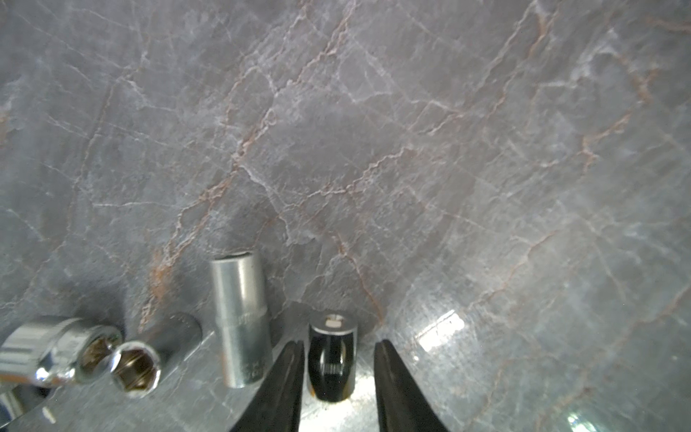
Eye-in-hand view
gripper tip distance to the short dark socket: 0.9cm
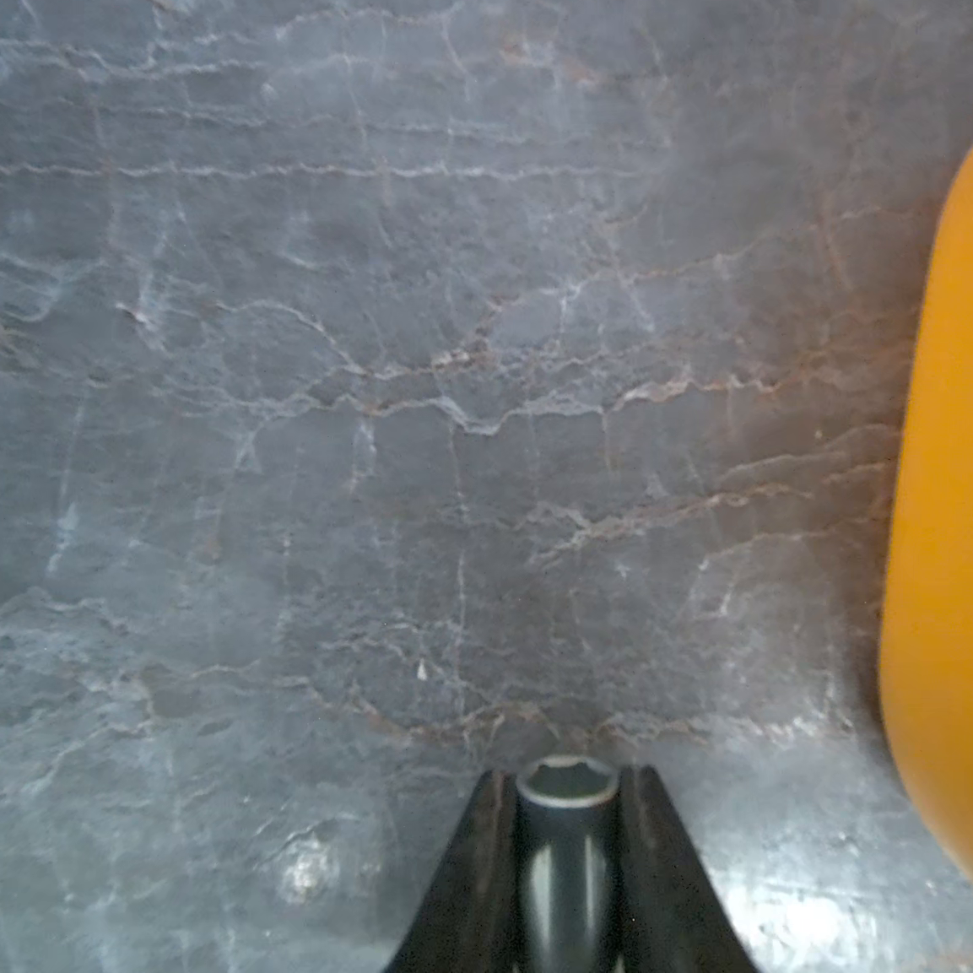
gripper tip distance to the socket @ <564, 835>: 1.9cm
